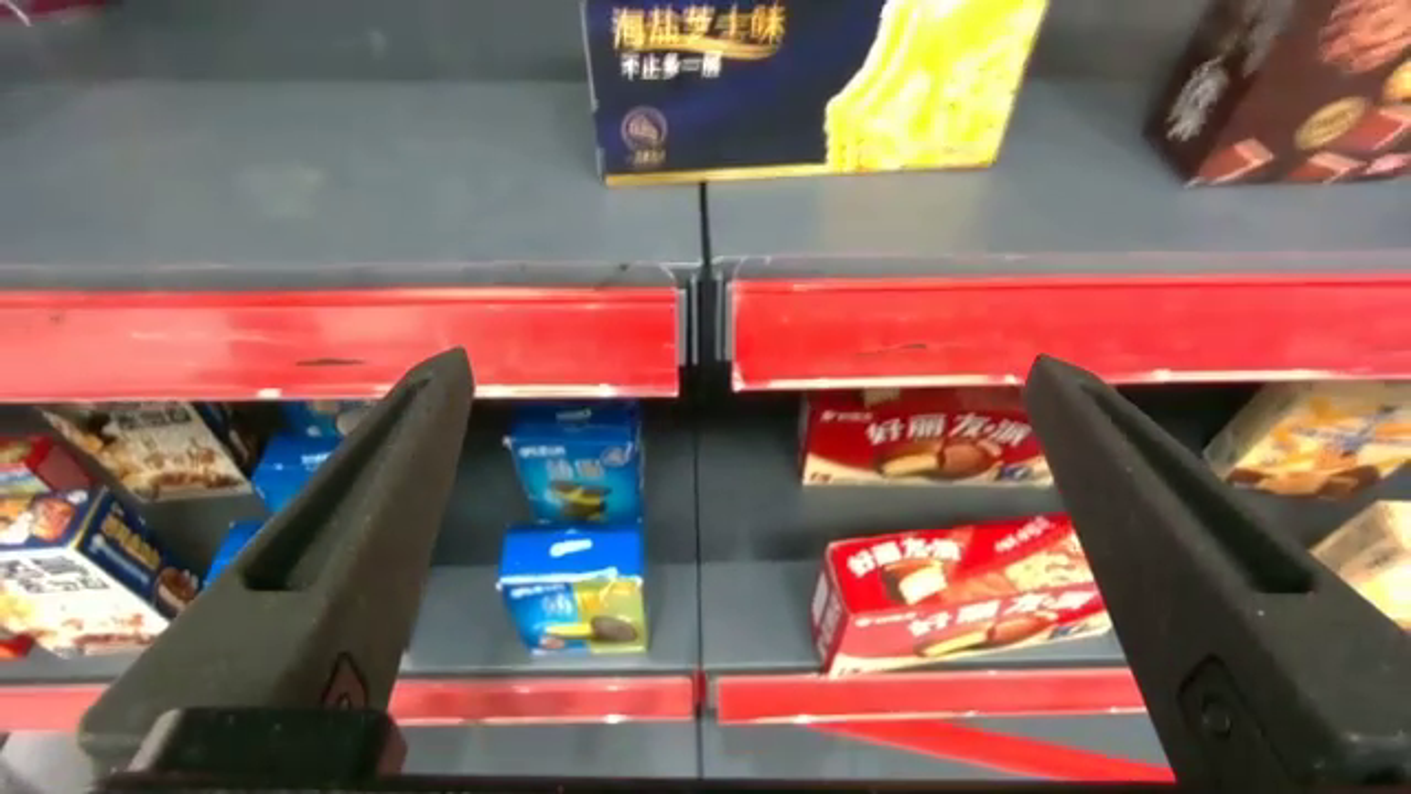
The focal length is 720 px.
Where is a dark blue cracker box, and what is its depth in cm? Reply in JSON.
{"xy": [569, 565], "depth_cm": 47.5}
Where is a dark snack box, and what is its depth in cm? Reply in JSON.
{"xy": [1286, 98], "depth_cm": 25.0}
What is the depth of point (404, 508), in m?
0.094
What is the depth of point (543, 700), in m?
0.568
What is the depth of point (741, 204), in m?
0.270
